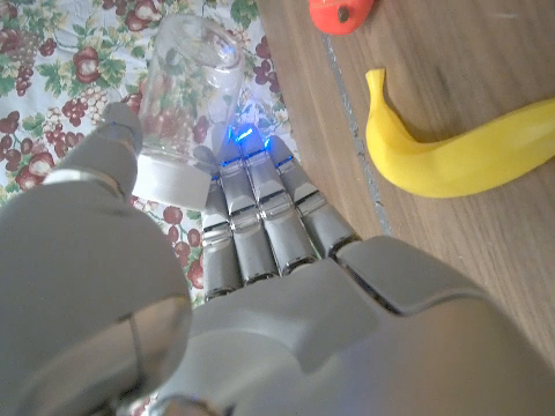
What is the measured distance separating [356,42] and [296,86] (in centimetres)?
22.7

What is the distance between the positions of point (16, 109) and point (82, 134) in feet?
0.540

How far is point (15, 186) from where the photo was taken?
0.497m

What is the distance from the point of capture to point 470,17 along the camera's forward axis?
16.8 centimetres

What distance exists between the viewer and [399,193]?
0.902ft

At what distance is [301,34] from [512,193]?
14.30 inches

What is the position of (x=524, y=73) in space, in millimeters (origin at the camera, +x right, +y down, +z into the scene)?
(126, -64, 149)

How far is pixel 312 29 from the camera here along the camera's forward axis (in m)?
0.371

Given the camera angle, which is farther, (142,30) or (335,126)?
(142,30)

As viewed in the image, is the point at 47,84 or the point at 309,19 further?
the point at 47,84

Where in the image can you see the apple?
[342,13]

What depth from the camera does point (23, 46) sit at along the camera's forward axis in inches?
22.19

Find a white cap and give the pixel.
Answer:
[168, 178]

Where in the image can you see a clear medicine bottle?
(191, 62)

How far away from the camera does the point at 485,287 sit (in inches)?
8.04

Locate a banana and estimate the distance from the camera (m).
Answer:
(479,143), 0.148 m

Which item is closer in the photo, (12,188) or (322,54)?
(322,54)

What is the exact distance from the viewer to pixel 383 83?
256 mm

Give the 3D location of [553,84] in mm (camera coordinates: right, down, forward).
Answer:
(131, -54, 139)

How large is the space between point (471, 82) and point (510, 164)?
64mm

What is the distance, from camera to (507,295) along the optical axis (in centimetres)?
18.9
